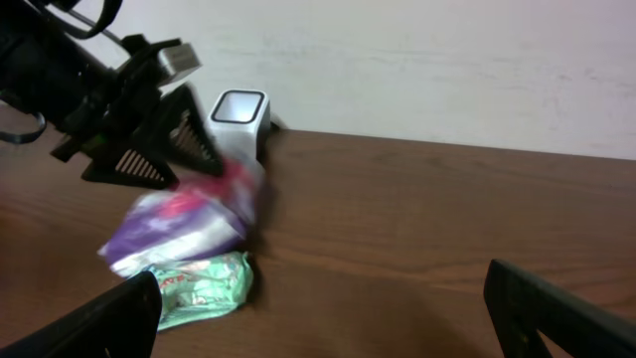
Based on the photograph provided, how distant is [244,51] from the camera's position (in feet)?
1.91

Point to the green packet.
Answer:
[204,283]

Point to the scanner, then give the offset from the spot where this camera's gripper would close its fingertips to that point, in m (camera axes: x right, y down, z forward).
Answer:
(239, 114), offset (-0.118, -0.134, 0.413)

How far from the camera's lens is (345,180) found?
476mm

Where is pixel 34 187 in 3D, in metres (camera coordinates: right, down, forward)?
(-0.392, 0.014, 0.445)

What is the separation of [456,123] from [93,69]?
0.54 metres

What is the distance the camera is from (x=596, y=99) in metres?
0.52

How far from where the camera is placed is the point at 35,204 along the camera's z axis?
16.18 inches

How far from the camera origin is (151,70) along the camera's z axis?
0.24 metres

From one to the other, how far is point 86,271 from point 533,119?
674 millimetres

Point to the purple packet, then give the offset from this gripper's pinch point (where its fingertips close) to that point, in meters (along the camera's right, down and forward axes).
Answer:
[184, 224], offset (-0.119, 0.008, 0.198)

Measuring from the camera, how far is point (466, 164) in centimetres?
52.6

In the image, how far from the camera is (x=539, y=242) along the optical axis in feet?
1.20

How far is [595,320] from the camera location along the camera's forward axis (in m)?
0.06

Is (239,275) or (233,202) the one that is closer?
(239,275)

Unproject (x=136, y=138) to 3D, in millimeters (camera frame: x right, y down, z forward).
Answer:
(-119, -26, 214)

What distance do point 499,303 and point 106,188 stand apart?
0.49m

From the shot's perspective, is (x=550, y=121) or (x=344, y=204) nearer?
(x=344, y=204)

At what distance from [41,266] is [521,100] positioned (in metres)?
0.69

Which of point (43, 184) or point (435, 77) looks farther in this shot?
point (435, 77)
